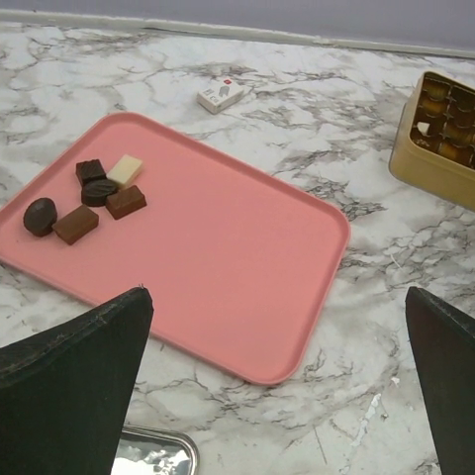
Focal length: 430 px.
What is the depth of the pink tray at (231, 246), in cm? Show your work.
Physical span ≈ 30.9 cm
Opposite edges: (41, 174), (321, 308)
Span in the image = √((321 − 41)² + (308 − 174)²) = 310 px
Depth = focal length × physical span ÷ span in the image = 430 × 30.9 ÷ 310 = 42.9 cm
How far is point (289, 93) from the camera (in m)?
0.604
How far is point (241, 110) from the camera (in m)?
0.560
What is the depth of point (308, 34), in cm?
70.3
